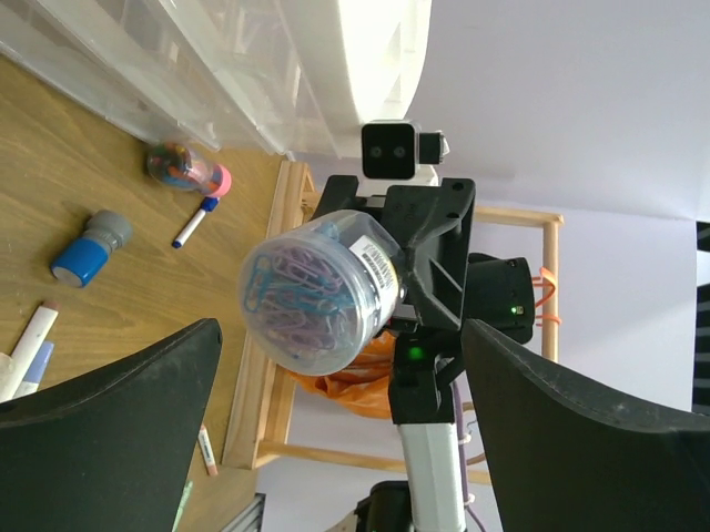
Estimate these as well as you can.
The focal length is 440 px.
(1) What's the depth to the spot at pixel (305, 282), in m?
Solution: 0.165 m
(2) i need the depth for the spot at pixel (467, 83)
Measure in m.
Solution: 0.663 m
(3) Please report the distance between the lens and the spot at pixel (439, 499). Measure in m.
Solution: 0.440 m
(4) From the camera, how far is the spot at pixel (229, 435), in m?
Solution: 0.724 m
